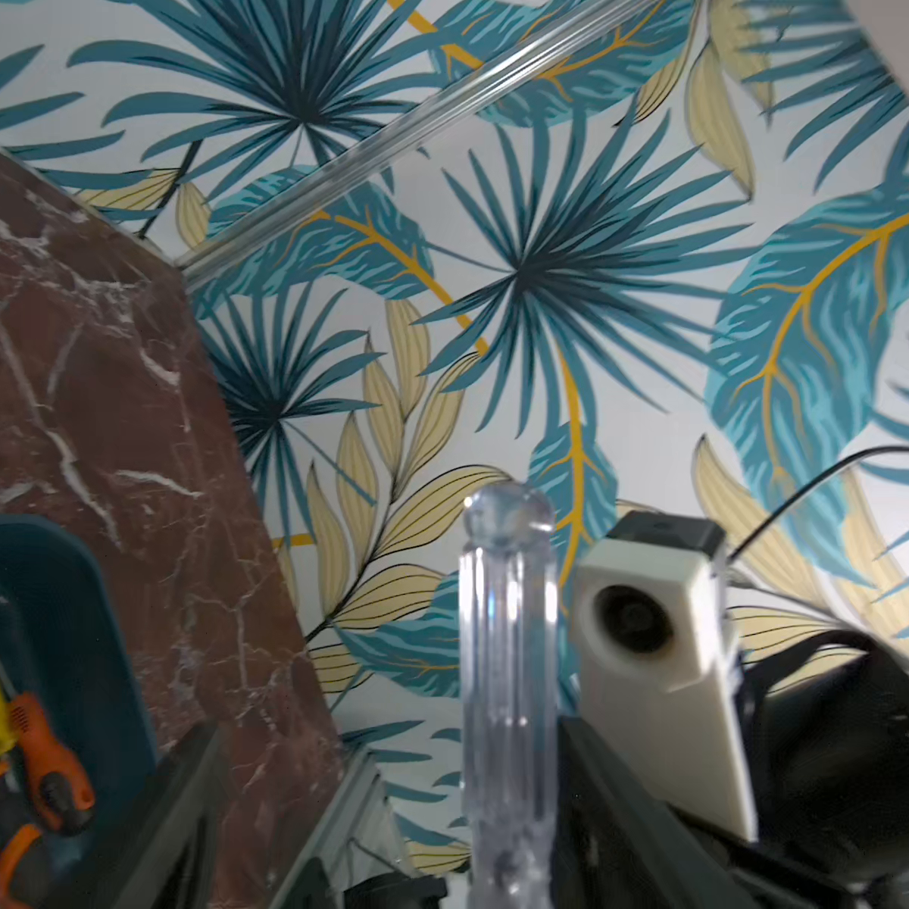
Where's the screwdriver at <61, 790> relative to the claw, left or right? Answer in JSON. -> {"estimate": "left"}
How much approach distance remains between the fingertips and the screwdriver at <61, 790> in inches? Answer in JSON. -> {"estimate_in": 4.8}
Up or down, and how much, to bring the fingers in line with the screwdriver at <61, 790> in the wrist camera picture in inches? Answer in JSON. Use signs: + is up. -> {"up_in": -8.4}
